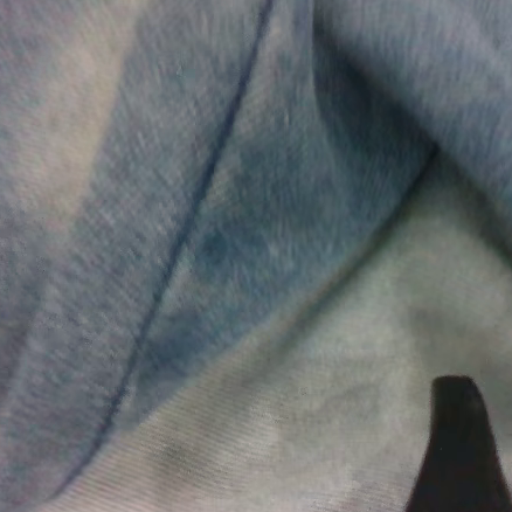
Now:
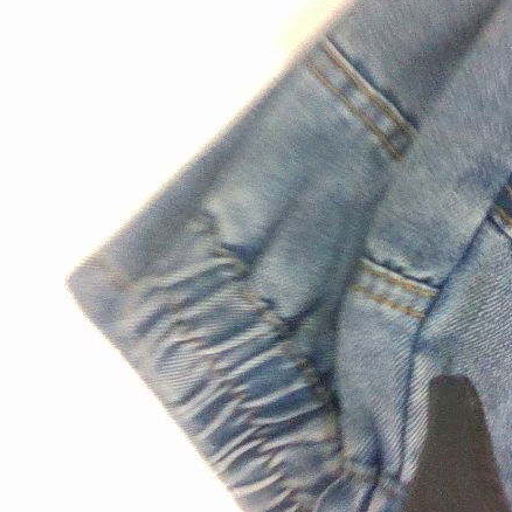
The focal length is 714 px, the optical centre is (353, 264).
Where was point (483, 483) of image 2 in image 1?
on the gripper
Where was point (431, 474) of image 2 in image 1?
on the gripper
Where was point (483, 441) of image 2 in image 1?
on the gripper
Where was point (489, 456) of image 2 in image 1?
on the gripper
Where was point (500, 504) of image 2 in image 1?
on the gripper
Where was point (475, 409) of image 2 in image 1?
on the gripper
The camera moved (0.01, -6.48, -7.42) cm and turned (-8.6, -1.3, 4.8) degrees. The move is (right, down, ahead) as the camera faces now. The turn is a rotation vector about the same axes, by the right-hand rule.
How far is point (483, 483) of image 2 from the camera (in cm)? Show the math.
In image 1: it moves with the camera, so can't triangulate
Depth by eye: about 9.2 cm
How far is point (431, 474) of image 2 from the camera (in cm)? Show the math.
In image 1: it moves with the camera, so can't triangulate
Depth by eye: about 9.6 cm
